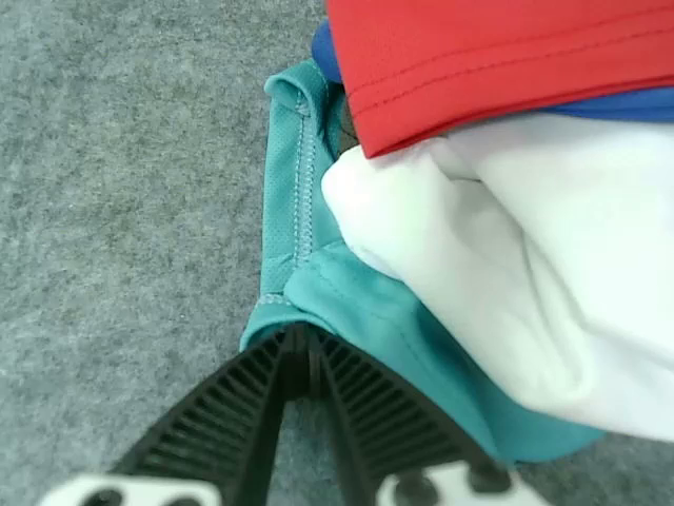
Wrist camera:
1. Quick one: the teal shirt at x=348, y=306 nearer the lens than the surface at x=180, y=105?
yes
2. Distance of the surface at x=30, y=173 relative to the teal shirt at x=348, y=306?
12.2 centimeters
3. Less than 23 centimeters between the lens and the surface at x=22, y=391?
yes
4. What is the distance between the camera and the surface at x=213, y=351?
15.2 centimeters
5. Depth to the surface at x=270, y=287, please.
14.8 centimeters
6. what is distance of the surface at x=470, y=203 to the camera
11.4 centimeters
